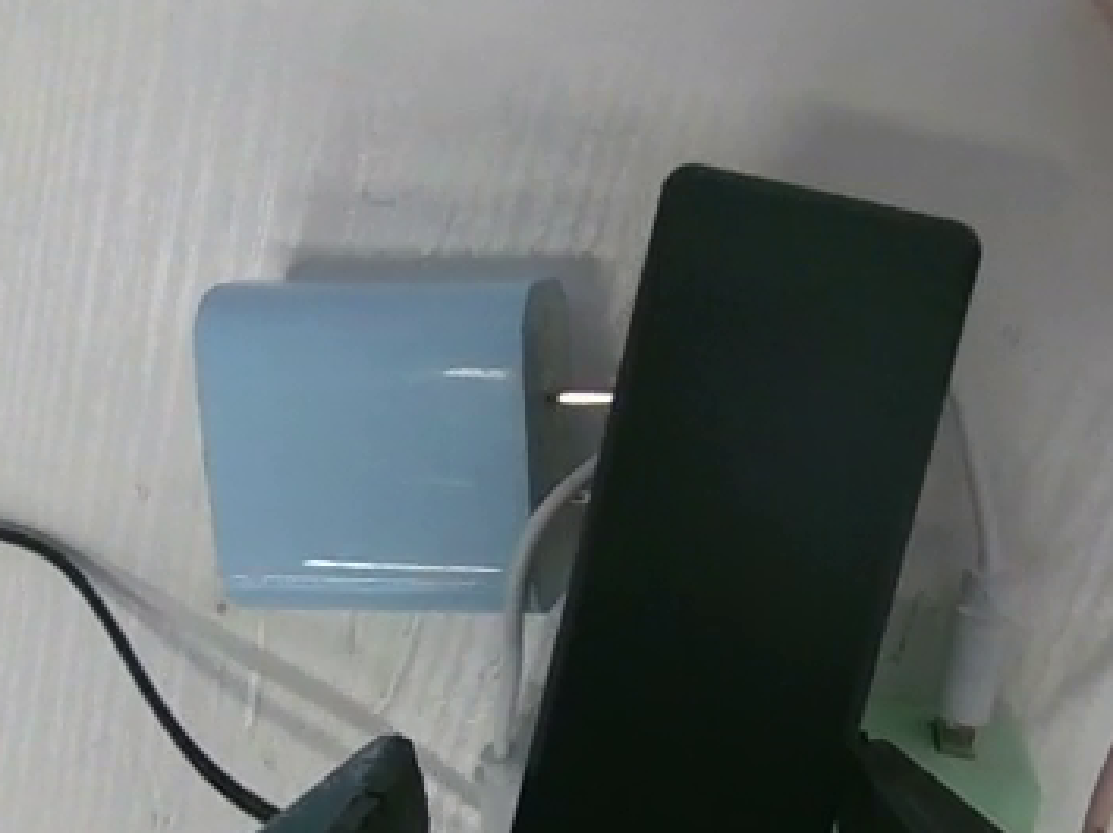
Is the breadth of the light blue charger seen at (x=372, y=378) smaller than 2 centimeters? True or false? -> false
